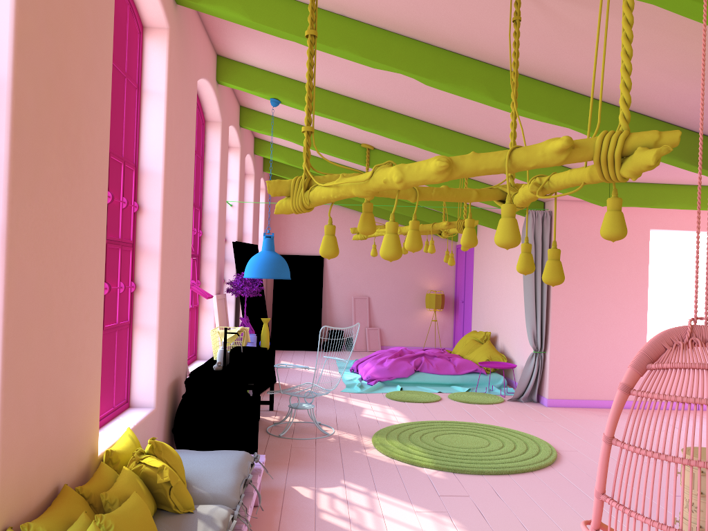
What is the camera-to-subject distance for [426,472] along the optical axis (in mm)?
5543

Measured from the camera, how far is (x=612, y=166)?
7.48 feet

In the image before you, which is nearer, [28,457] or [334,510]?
[28,457]

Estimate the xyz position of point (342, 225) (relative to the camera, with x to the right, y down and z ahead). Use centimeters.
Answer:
(-27, -111, 1453)

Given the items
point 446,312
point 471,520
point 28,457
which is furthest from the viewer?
point 446,312

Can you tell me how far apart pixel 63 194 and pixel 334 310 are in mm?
11787

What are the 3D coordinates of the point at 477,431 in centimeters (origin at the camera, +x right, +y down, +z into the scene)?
(138, 179, 688)

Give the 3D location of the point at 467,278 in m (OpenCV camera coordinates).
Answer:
(2.51, 0.13, 13.55)

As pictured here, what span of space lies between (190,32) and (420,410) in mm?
5339

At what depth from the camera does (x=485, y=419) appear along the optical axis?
7764 millimetres

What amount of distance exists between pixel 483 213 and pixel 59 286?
9023 millimetres

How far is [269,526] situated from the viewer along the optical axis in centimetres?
425

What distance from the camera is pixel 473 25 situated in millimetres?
4291

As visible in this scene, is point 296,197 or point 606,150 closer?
point 606,150

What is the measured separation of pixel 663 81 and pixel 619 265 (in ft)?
16.1

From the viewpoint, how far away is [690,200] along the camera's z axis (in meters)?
7.04

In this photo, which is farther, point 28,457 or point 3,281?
point 28,457

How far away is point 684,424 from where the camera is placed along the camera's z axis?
7829 millimetres

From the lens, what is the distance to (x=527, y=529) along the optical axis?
14.3 ft

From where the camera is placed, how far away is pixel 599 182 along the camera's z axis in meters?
2.47

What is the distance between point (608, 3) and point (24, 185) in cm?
242

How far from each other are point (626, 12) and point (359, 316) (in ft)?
40.3

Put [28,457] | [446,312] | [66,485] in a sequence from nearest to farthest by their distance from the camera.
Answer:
1. [28,457]
2. [66,485]
3. [446,312]
